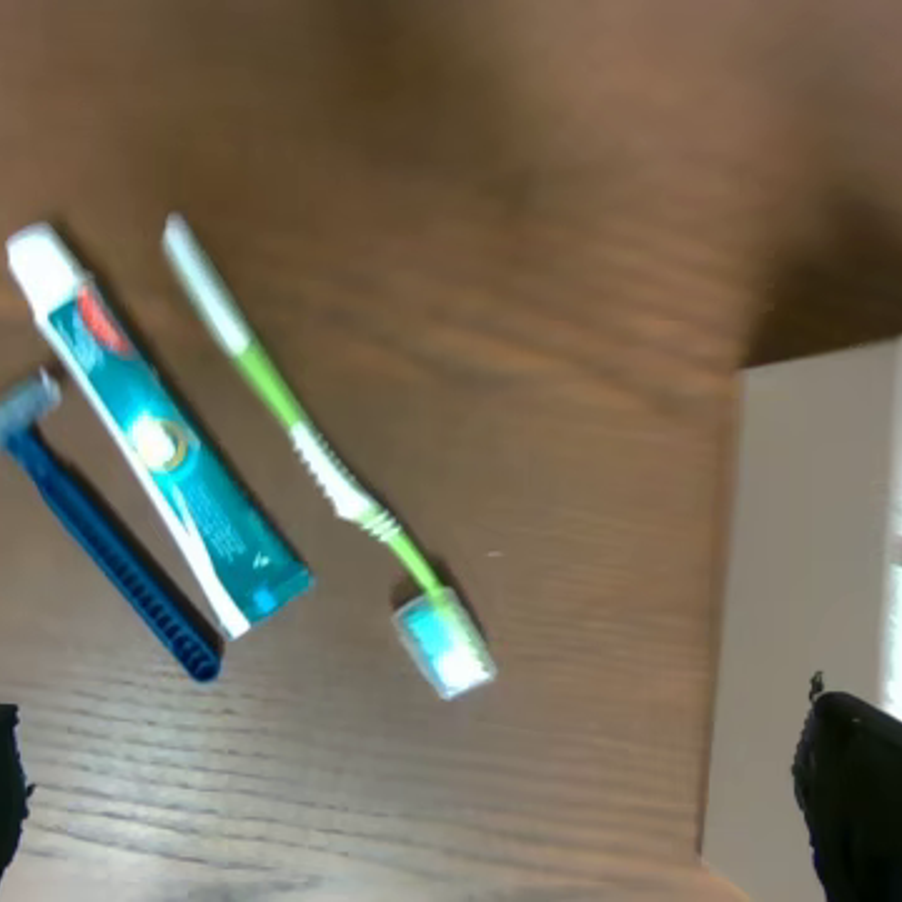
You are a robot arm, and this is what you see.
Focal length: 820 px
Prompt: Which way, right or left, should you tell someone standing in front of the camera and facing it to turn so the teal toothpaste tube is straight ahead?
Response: right

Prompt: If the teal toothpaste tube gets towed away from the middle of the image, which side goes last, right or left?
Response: right

